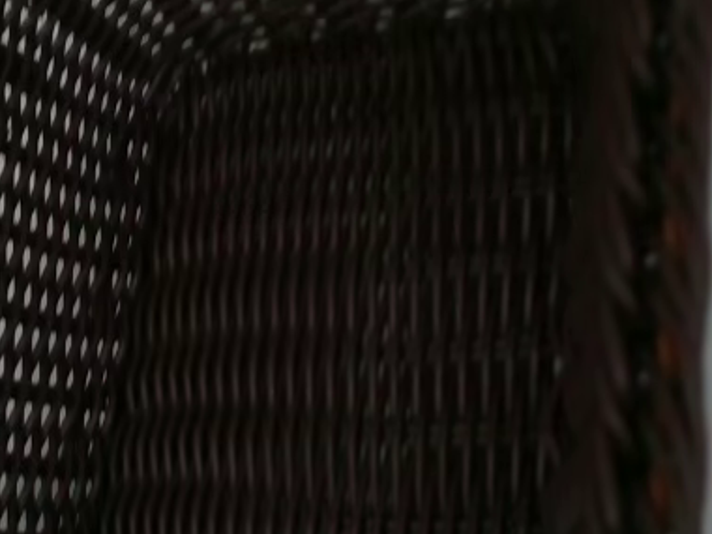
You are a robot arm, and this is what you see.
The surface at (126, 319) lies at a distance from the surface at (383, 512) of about 3.8 inches.
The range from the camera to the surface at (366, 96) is 12.3 inches.
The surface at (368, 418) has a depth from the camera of 11.0 inches.
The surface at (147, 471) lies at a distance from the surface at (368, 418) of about 2.6 inches.
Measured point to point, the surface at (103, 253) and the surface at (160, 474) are 2.6 inches apart.
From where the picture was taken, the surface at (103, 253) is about 12.6 inches away.
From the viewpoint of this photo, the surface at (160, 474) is 11.8 inches away.
